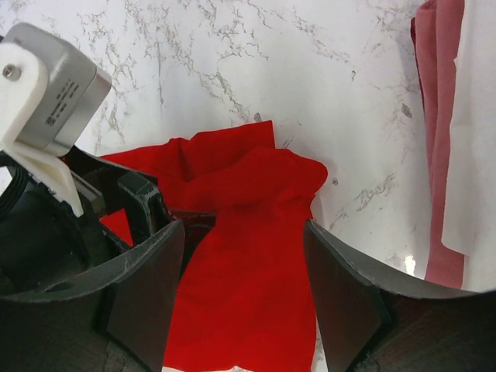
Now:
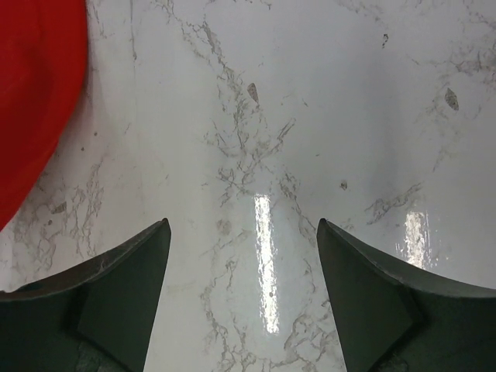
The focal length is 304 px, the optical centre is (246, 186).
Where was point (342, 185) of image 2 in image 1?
[333, 182]
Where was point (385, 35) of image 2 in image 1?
[353, 71]
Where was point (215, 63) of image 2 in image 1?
[227, 100]
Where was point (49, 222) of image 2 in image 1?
hidden
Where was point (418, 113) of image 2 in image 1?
[384, 122]
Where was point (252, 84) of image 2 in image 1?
[257, 114]
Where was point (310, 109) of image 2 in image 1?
[303, 128]
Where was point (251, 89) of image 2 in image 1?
[256, 117]
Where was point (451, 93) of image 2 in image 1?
[405, 106]
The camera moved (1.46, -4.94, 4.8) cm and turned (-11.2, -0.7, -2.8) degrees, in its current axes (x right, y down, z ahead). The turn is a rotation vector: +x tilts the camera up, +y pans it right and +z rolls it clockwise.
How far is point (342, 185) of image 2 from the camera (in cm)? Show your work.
In image 1: (333, 182)
Lens distortion: small
With the camera's turn undone = (333, 182) rotated by (11.2, 0.7, 2.8) degrees = (340, 126)
Disparity in y = 126 - 185 = -59 px
Pixels from centre = 126 - 186 = -60 px
Depth = (focal length * move down - pixels from centre * move ahead) / disparity = (304 * (-4.94) - (-60) * 4.8) / (-59) = (-1501.76 - (-288)) / (-59) = -1213.76 / (-59) = 20.6 cm
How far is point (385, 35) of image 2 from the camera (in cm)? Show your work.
In image 1: (353, 71)
Lens distortion: small
With the camera's turn undone = (353, 71) rotated by (11.2, 0.7, 2.8) degrees = (376, 2)
Disparity in y = 2 - 35 = -33 px
Pixels from centre = 2 - 186 = -184 px
Depth = (focal length * move down - pixels from centre * move ahead) / disparity = (304 * (-4.94) - (-184) * 4.8) / (-33) = (-1501.76 - (-883.2)) / (-33) = -618.56 / (-33) = 18.7 cm
